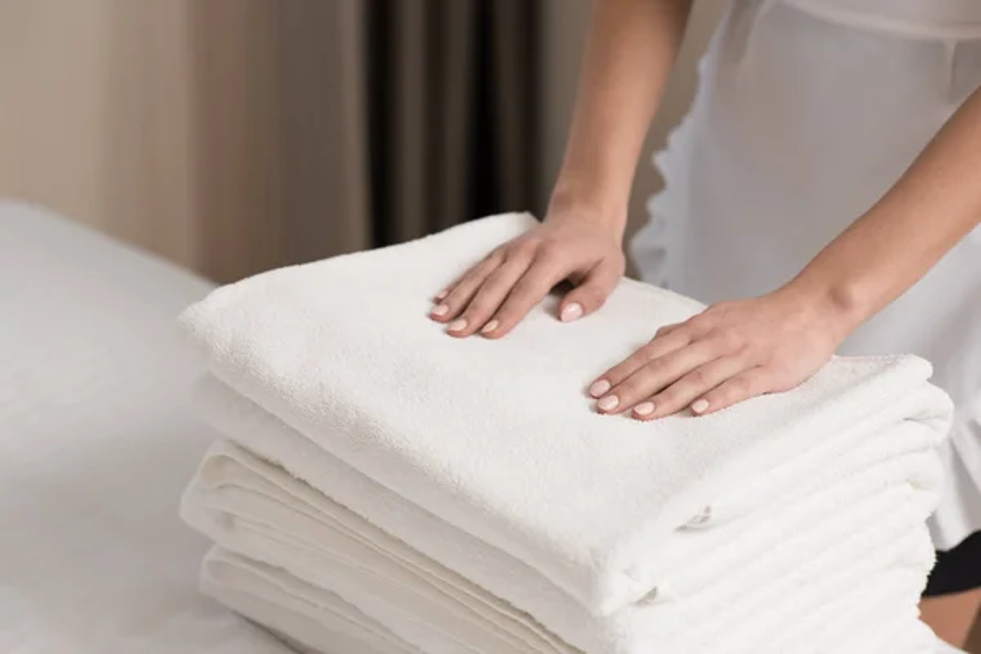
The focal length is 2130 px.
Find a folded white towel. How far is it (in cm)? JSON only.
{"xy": [528, 411], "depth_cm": 133.9}
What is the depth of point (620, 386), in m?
1.378
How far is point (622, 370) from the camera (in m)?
1.396
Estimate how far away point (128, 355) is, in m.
1.896
